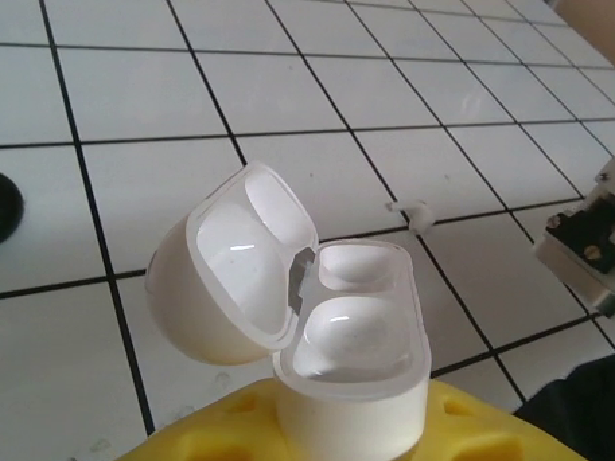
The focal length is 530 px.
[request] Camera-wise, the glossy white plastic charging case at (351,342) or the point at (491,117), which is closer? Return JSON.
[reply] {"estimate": "glossy white plastic charging case at (351,342)"}
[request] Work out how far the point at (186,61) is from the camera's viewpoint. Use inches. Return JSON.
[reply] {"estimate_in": 16.2}
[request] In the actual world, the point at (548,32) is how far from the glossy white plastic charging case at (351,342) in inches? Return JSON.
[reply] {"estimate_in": 30.2}
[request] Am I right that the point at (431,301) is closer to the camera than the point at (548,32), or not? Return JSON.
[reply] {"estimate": true}
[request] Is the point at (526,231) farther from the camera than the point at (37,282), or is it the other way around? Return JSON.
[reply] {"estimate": "point at (526,231)"}
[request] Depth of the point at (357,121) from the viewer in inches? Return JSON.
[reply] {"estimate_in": 17.0}
